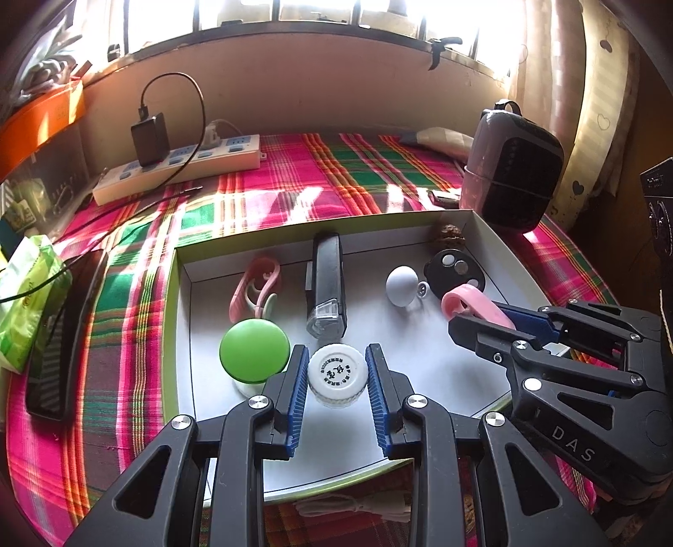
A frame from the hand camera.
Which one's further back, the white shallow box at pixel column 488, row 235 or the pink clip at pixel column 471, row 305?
the white shallow box
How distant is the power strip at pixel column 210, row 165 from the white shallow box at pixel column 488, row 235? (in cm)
31.4 cm
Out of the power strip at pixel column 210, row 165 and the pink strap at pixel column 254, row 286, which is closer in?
the pink strap
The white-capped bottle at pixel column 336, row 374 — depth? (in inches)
4.2 in
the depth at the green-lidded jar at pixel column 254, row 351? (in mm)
112 mm
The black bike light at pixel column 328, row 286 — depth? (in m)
0.145 m
